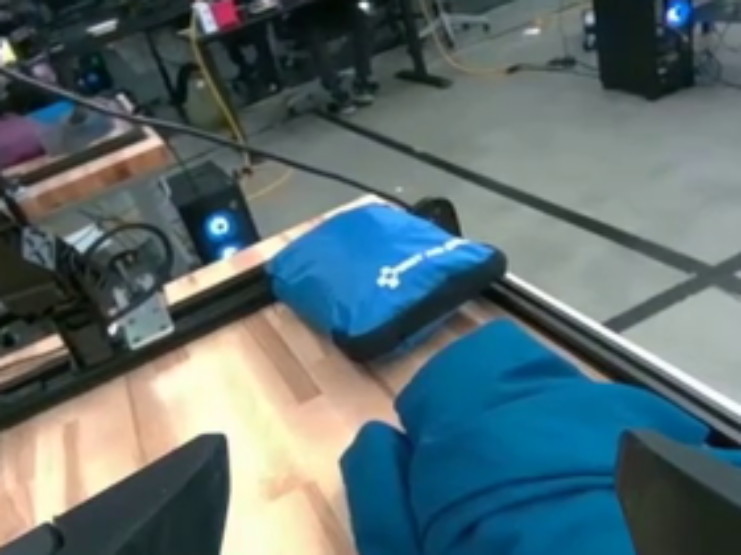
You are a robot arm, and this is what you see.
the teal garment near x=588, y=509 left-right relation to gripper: Right
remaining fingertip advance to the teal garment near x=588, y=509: 191 millimetres
